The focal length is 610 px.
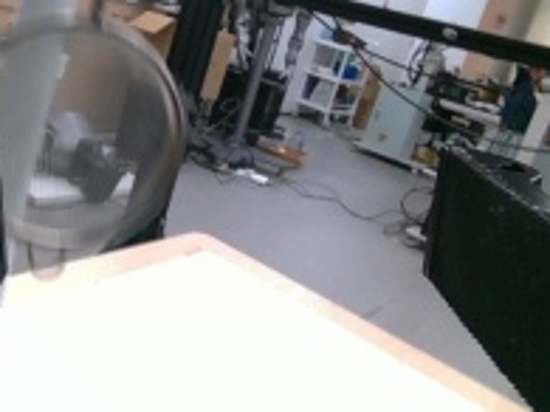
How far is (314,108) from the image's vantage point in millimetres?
5664

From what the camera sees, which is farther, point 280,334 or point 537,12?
point 537,12

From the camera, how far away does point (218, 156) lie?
3.628 metres

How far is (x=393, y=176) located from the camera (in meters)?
4.845

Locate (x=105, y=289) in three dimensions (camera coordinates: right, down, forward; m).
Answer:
(-0.167, 0.082, 0.591)

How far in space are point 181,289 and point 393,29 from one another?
30.26 inches

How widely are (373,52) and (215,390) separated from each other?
5.095 m

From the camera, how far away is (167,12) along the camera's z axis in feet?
10.630

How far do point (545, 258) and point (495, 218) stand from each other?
0.012 metres

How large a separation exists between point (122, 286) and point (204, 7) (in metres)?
0.853

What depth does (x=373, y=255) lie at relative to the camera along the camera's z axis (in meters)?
3.080

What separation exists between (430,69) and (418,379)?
190.61 inches

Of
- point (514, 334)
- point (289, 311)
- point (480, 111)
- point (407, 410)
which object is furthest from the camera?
point (480, 111)

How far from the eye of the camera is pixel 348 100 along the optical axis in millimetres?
5714

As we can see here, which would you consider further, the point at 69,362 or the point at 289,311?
the point at 289,311

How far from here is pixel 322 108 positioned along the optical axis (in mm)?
5630

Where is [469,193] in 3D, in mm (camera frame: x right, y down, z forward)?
(29, -2, 101)

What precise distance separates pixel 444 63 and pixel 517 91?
150.2 cm

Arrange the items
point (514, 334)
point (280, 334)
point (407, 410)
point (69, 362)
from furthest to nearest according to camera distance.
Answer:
point (280, 334) → point (407, 410) → point (69, 362) → point (514, 334)

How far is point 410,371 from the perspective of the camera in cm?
67.0

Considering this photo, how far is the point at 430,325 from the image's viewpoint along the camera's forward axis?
99.61 inches

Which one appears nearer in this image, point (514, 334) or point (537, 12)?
point (514, 334)

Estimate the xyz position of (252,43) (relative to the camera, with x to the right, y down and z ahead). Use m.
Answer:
(-0.144, -0.991, 3.722)
